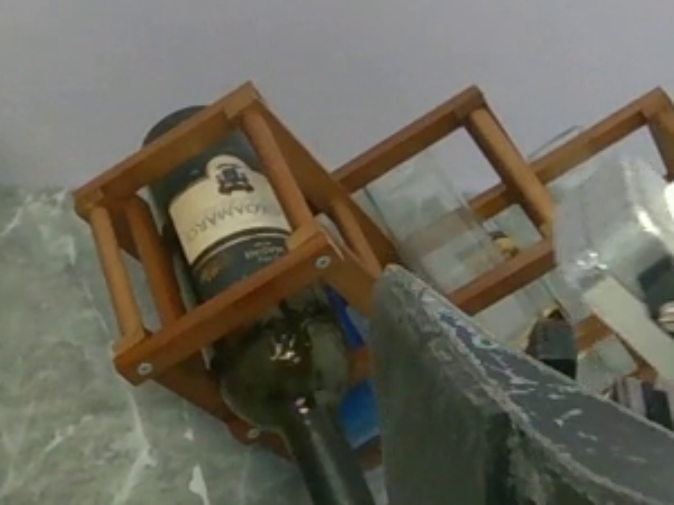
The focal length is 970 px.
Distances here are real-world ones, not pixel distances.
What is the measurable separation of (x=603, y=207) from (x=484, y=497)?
14.1cm

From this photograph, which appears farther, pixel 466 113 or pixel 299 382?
pixel 466 113

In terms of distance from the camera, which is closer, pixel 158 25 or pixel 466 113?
pixel 466 113

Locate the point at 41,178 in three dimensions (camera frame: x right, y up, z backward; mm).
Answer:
(-246, 61, -780)

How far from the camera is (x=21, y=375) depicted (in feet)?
2.103

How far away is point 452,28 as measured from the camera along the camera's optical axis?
80.9cm

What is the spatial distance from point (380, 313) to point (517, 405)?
0.047 metres

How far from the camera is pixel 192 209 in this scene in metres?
0.552

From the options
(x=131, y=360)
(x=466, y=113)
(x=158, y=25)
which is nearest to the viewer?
(x=131, y=360)

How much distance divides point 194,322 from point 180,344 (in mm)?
16

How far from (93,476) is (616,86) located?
0.592 meters

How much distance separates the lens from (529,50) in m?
0.852

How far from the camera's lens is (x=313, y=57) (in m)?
0.783

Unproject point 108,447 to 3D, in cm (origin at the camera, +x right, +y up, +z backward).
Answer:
(-14.8, -12.5, -62.4)

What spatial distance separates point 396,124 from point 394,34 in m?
0.096

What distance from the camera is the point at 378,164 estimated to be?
625 mm

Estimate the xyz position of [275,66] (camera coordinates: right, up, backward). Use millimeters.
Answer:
(-52, 152, -778)

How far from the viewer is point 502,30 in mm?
826

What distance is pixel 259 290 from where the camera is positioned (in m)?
0.472

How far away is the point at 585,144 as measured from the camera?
697 millimetres

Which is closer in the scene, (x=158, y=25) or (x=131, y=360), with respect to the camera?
(x=131, y=360)

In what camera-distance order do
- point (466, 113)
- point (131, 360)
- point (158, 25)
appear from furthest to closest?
point (158, 25) > point (466, 113) > point (131, 360)

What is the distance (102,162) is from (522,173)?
0.367m
